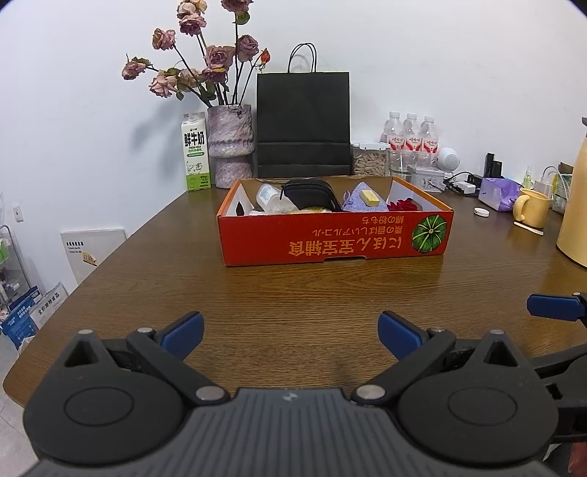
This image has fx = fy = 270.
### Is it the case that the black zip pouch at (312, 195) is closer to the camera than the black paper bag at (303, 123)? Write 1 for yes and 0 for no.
1

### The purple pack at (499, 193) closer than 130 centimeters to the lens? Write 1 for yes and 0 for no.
1

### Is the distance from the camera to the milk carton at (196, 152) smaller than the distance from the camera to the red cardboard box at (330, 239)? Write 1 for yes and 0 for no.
0

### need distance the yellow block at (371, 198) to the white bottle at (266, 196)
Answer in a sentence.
From the yellow block at (371, 198) to the white bottle at (266, 196) it is 186 millimeters.

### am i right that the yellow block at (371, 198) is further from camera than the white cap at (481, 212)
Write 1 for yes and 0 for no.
0

